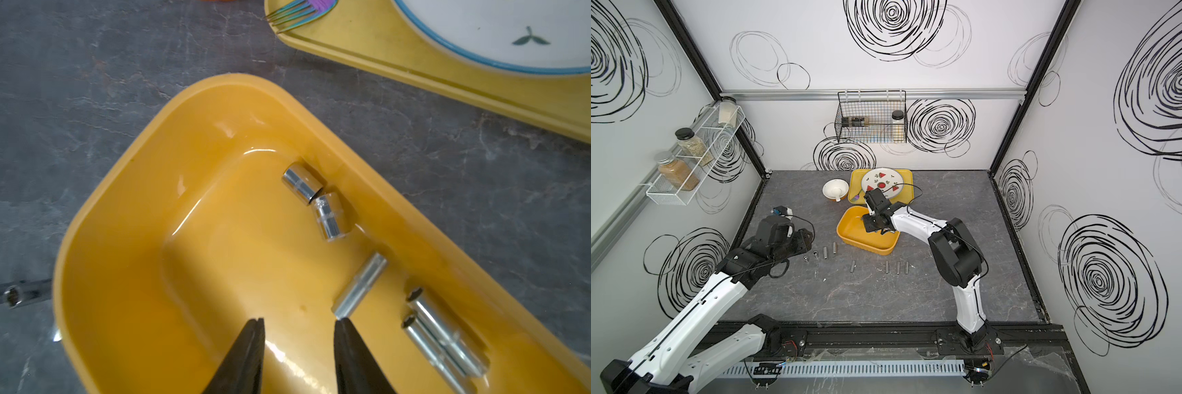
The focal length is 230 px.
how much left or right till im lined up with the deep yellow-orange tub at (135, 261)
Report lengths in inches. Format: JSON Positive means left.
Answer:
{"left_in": 4.5}
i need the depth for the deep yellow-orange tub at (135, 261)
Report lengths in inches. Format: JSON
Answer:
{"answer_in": 6.3}
